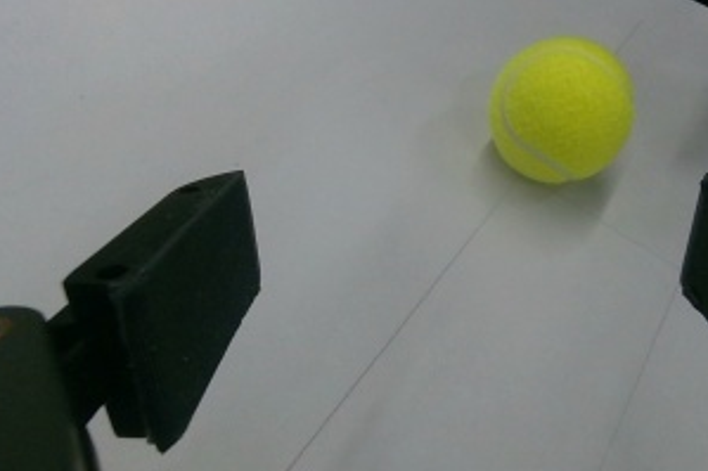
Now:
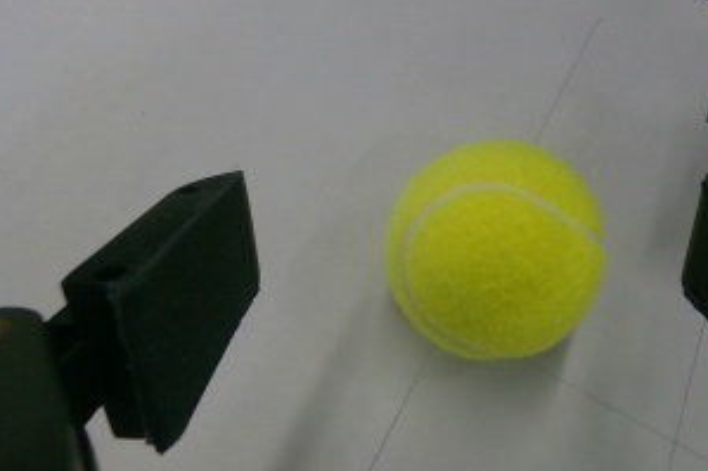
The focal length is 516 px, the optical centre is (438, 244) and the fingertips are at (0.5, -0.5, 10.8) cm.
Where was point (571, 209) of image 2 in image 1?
[614, 67]
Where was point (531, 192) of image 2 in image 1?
[588, 52]
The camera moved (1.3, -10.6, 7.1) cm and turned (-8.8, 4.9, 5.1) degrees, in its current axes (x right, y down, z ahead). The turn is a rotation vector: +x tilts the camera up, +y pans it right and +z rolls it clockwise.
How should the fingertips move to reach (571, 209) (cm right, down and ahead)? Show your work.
Match in image 1: (614, 67)
Lens distortion: small
Without the rotation = (614, 67) rotated by (8.8, -4.9, -5.1) degrees = (556, -36)
Disparity in y = -36 - 209 = -245 px
Pixels from centre = -36 - 244 = -280 px
Depth = (focal length * move down - pixels from centre * move ahead) / disparity = (516 * (-10.6) - (-280) * 7.1) / (-245) = (-5469.6 - (-1988)) / (-245) = -3481.6 / (-245) = 14.2 cm
Right of the camera = (x - centre x) * depth / focal length = (571 - 438) * 14.2 / 516 = 3.7 cm
Down from the camera = (y - centre y) * depth / focal length = (209 - 244) * 14.2 / 516 = -1.0 cm
From the fingertips = (right, down, depth) - fingertips = (3.7, -1.0, 14.2) - (0.5, -0.5, 10.8) = (3.2, -0.5, 3.4) cm
Between the fingers? no
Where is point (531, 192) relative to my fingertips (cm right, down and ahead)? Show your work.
Match in image 1: (588, 52)
Lens distortion: small
Without the rotation = (588, 52) rotated by (8.8, -4.9, -5.1) degrees = (528, -51)
Disparity in y = -51 - 192 = -243 px
Pixels from centre = -51 - 244 = -295 px
Depth = (focal length * move down - pixels from centre * move ahead) / disparity = (516 * (-10.6) - (-295) * 7.1) / (-243) = (-5469.6 - (-2094.5)) / (-243) = -3375.1 / (-243) = 13.9 cm
Right of the camera = (x - centre x) * depth / focal length = (531 - 438) * 13.9 / 516 = 2.5 cm
Down from the camera = (y - centre y) * depth / focal length = (192 - 244) * 13.9 / 516 = -1.4 cm
From the fingertips = (right, down, depth) - fingertips = (2.5, -1.4, 13.9) - (0.5, -0.5, 10.8) = (2.0, -0.9, 3.1) cm
Between the fingers? no
